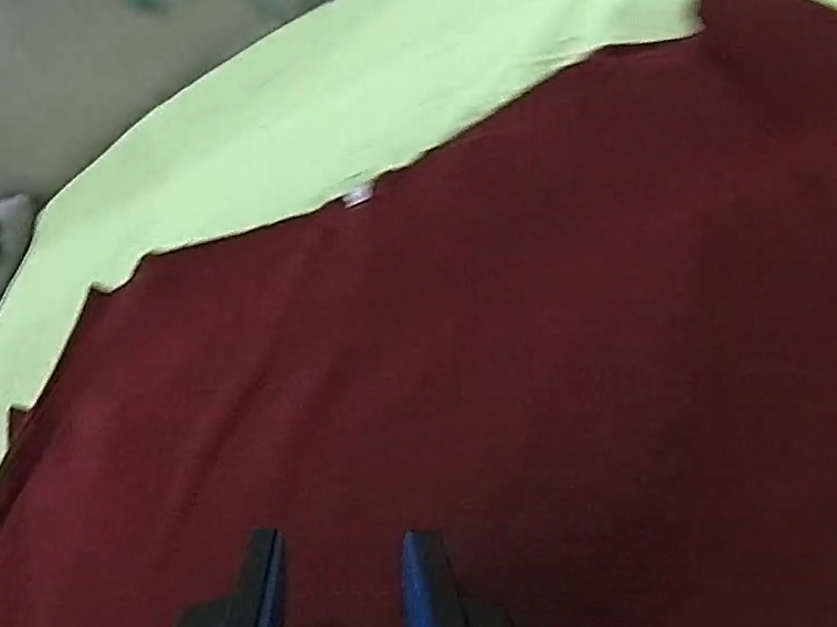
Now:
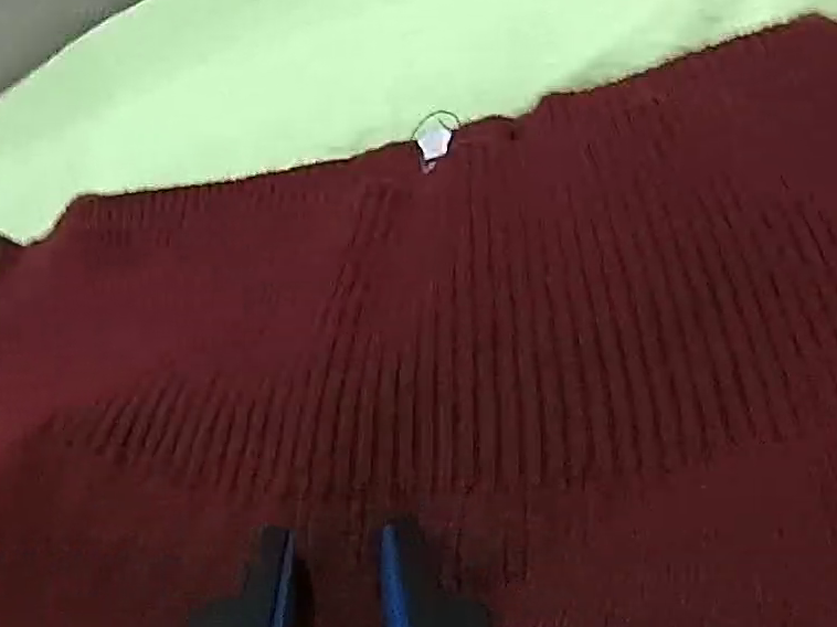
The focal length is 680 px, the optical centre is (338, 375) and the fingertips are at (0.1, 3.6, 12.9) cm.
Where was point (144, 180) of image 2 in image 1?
[188, 237]
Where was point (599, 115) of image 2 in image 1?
[461, 158]
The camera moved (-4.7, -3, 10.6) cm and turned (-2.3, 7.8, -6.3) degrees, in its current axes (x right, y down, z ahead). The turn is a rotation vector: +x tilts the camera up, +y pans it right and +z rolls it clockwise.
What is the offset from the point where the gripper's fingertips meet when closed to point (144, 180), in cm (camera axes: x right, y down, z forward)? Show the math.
In image 1: (188, 237)
Lens distortion: too large to triangulate
Depth: about 26.2 cm
Right of the camera: about -7.9 cm
Down from the camera: about -8.0 cm
From the fingertips = (right, down, depth) - fingertips = (-7.9, -8.0, 26.2) - (0.1, 3.6, 12.9) = (-8.0, -11.6, 13.3) cm
Between the fingers? no
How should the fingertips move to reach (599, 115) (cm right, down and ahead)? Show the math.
In image 1: (461, 158)
Lens distortion: too large to triangulate
Depth: about 15.3 cm
Right of the camera: about 6.6 cm
Down from the camera: about -6.5 cm
From the fingertips = (right, down, depth) - fingertips = (6.6, -6.5, 15.3) - (0.1, 3.6, 12.9) = (6.5, -10.1, 2.4) cm
Between the fingers? no
